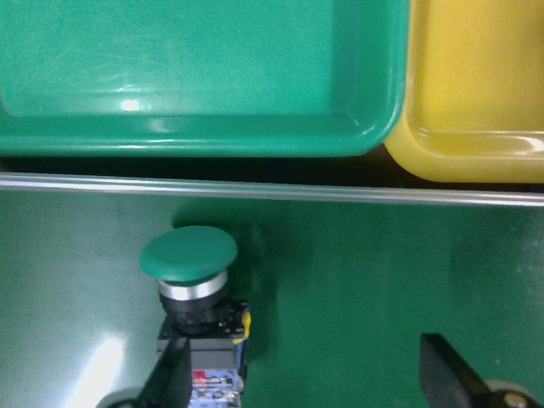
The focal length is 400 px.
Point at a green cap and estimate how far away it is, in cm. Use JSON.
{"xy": [188, 254], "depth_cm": 16.6}
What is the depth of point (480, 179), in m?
0.21
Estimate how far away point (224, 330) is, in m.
0.17
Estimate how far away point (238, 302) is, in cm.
18.1
